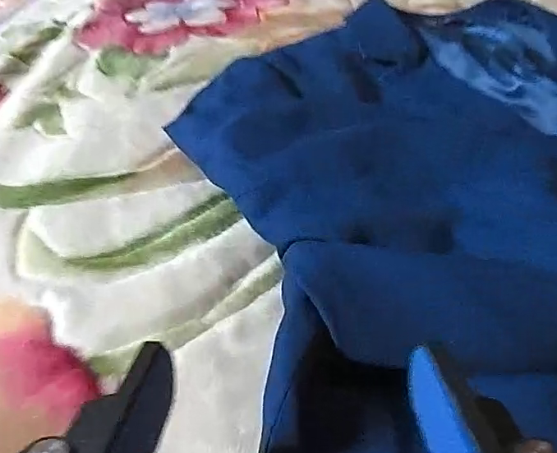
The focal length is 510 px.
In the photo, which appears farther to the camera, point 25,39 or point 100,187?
point 25,39

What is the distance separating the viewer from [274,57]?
32.0 centimetres

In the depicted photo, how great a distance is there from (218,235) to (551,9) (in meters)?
0.446

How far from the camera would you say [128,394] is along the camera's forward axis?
88 mm

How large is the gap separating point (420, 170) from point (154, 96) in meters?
0.191

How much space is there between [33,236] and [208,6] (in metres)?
0.312

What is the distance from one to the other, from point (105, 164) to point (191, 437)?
171mm

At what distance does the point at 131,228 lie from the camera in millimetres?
242

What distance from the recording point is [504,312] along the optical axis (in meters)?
0.166

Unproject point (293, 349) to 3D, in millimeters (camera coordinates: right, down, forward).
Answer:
(5, 40, 162)

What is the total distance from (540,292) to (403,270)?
0.180ft

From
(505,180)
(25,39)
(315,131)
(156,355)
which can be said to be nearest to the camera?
(156,355)

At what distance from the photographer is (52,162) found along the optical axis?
0.284m

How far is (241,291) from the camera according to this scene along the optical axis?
21.3 centimetres

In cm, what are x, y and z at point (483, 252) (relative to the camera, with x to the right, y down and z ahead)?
(8.0, 1.0, 18.8)

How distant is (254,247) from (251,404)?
0.256 feet

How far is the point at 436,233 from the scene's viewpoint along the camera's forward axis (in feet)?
0.639

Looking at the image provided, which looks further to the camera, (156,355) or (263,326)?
(263,326)

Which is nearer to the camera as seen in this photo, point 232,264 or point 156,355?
point 156,355

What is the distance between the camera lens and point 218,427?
0.169 meters

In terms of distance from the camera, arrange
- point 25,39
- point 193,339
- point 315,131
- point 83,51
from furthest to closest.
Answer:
point 25,39, point 83,51, point 315,131, point 193,339

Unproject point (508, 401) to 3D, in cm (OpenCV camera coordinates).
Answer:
(7.8, 6.0, 15.4)

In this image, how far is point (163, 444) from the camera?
165mm
